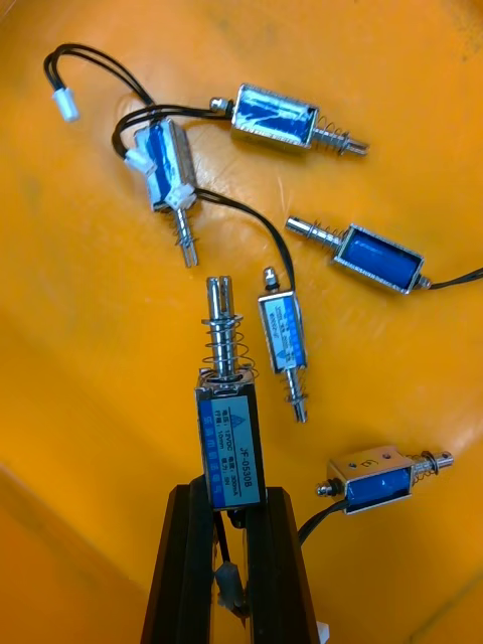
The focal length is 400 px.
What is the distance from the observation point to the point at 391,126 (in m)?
0.153

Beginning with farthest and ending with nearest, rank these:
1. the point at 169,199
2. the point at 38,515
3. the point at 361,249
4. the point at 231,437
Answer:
the point at 38,515 → the point at 361,249 → the point at 169,199 → the point at 231,437

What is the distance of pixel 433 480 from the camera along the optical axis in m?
0.164

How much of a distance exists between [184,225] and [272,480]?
0.110 metres

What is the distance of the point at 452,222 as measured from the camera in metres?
0.156

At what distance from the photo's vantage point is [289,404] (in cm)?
16.3

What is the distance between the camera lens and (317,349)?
16.1cm

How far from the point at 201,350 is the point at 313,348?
46 millimetres

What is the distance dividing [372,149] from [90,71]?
0.380 feet

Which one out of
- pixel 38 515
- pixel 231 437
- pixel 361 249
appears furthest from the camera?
pixel 38 515

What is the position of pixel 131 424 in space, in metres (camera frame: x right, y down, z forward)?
(-0.042, 0.047, 0.166)

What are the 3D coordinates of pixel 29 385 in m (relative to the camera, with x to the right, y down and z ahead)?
(-0.086, 0.031, 0.166)

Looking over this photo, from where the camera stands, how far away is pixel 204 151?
0.156m

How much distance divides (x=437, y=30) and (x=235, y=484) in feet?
0.583

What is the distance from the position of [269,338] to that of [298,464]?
2.32 inches

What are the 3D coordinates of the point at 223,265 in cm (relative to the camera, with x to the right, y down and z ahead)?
(-0.3, -1.9, 15.9)

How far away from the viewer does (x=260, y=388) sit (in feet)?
0.535

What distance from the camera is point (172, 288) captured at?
0.161m

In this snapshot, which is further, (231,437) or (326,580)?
(326,580)

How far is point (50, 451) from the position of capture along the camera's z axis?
0.168m

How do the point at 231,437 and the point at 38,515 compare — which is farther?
the point at 38,515

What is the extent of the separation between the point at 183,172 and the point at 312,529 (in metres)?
0.148

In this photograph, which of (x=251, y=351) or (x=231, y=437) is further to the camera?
(x=251, y=351)
